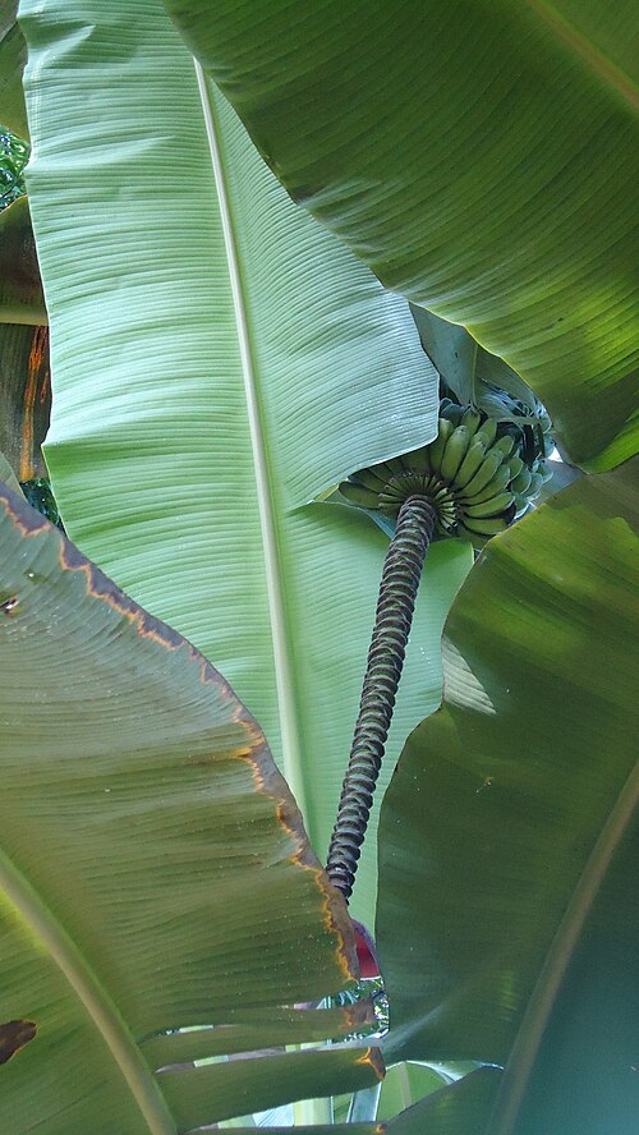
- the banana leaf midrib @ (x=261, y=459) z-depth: 239.0 centimetres
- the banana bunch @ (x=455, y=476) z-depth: 223.4 centimetres
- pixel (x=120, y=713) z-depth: 151.8 centimetres
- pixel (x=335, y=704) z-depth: 234.5 centimetres
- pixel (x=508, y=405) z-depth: 230.0 centimetres
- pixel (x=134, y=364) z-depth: 240.3 centimetres
